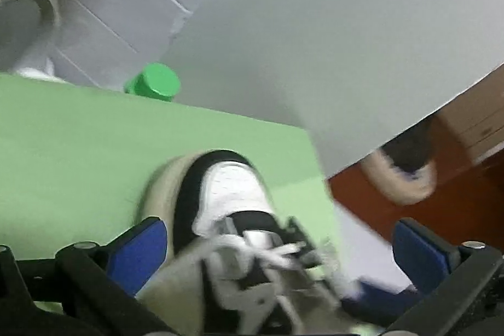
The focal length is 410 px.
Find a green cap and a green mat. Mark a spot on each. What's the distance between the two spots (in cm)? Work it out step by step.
Green cap: pixel (152, 80), depth ≈ 44.3 cm
Green mat: pixel (7, 141), depth ≈ 25.3 cm
Difference across the image ≈ 8.6 cm
Depth difference = 44.3 − 25.3 = 19.0 cm
Distance = √(difference across the image² + depth difference²) = √(8.6² + 19.0²) = 20.9 cm
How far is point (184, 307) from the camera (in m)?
0.232
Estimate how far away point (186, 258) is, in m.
0.242
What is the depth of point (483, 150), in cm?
201.6
